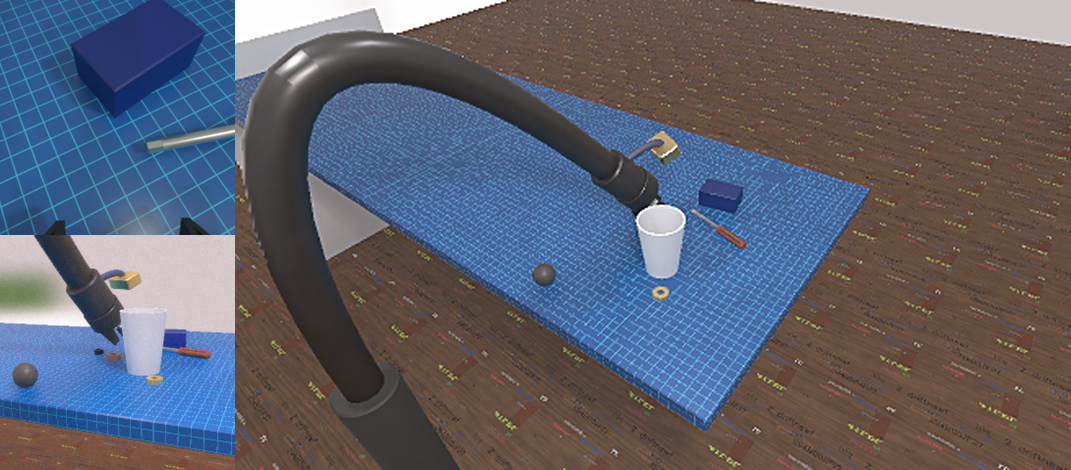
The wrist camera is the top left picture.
what's the real distance the block @ (136, 53) to the spot at (63, 215)
In cm, please.
=> 11.3
Would you say the spot at (13, 200) sits under 6 cm away from the camera? (Y/N)
=> N
I'm wondering how far the spot at (90, 182) is from the spot at (123, 113). In cm, please.
=> 5.7
How far off is the block @ (136, 53) from whoever took this picture? In cm, please.
=> 14.0
Verify: the spot at (205, 197) has smaller depth from the camera than the spot at (8, 100). (Y/N)
=> Y
In terms of depth, which comes first from the camera: the spot at (123, 113) or the spot at (63, 215)?
=> spot at (63, 215)
what is distance of the spot at (231, 6) to the camera
In cm, please.
=> 21.7
the depth at the spot at (90, 182)? In cm, please.
=> 13.7
